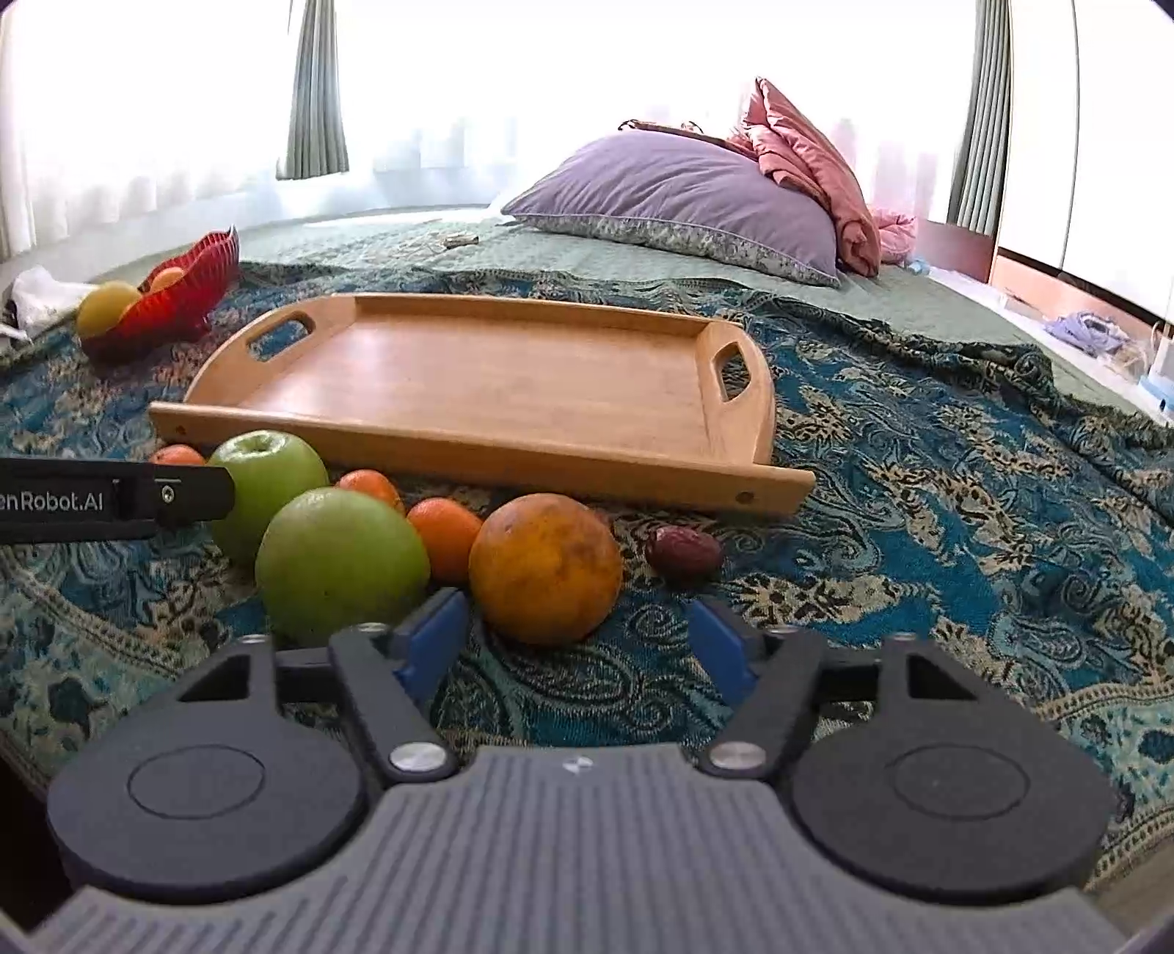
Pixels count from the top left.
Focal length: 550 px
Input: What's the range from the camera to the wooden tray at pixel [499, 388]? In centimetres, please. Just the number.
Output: 33.5
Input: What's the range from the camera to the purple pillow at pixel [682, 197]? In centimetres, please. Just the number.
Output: 89.0
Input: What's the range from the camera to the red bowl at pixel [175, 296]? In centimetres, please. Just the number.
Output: 38.4
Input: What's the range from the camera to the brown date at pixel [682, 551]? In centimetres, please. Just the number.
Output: 20.0
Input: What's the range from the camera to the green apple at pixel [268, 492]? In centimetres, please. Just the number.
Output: 17.7
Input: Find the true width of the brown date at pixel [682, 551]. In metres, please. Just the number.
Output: 0.030
